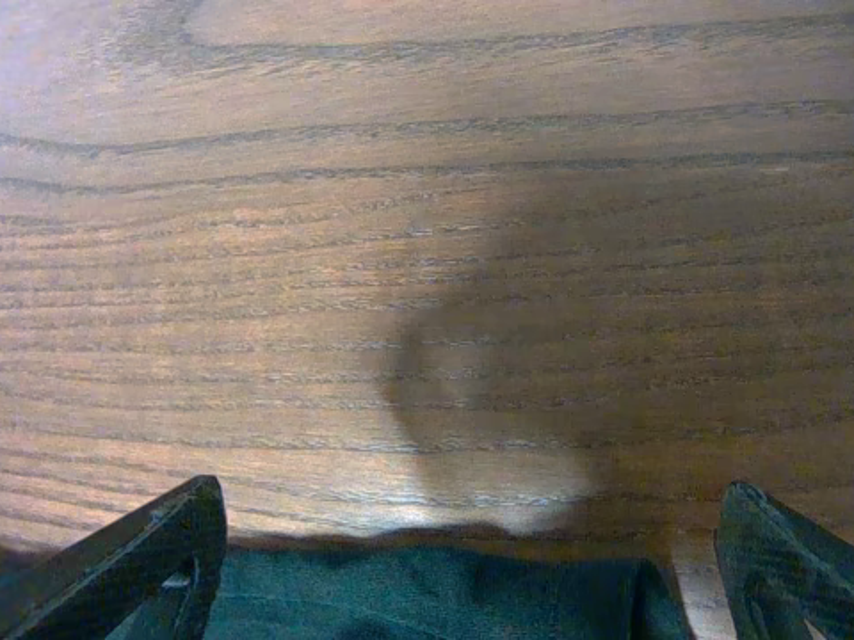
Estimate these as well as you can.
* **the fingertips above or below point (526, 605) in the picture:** above
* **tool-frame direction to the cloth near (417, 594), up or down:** down
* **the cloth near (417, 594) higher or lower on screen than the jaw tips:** lower
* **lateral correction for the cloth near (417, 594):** left
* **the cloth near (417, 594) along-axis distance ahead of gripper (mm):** 13
